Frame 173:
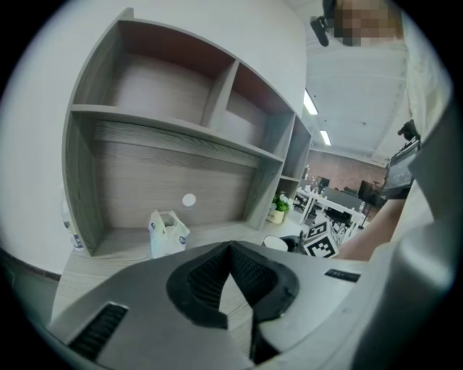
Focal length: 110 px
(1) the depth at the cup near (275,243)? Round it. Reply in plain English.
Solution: About 30 cm from the camera.
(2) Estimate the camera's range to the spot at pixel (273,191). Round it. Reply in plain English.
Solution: Estimated at 45 cm.
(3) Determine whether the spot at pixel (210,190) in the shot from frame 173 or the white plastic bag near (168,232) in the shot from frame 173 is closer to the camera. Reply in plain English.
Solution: The white plastic bag near (168,232) in the shot from frame 173 is closest.
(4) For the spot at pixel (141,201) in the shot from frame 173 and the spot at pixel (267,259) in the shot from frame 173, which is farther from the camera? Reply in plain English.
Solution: The spot at pixel (141,201) in the shot from frame 173 sits farther back.
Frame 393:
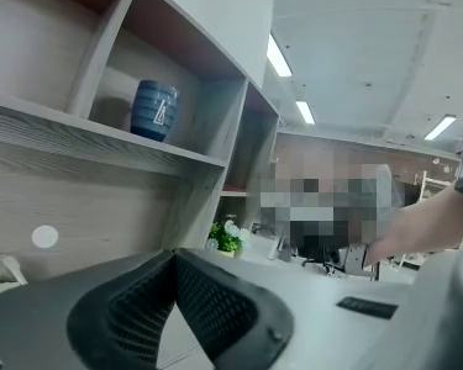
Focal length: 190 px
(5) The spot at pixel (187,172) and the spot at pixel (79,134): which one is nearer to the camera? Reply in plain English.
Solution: Looks like the spot at pixel (79,134).
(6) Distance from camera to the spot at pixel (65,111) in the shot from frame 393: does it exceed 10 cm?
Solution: yes
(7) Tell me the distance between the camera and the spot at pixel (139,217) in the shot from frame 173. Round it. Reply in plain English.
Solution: I'd say 29 cm.
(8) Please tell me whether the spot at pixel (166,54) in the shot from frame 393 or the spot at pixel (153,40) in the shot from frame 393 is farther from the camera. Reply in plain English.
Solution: The spot at pixel (166,54) in the shot from frame 393 is further away.
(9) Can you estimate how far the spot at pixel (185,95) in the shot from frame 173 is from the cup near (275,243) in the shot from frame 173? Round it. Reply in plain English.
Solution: It comes to 53 cm.
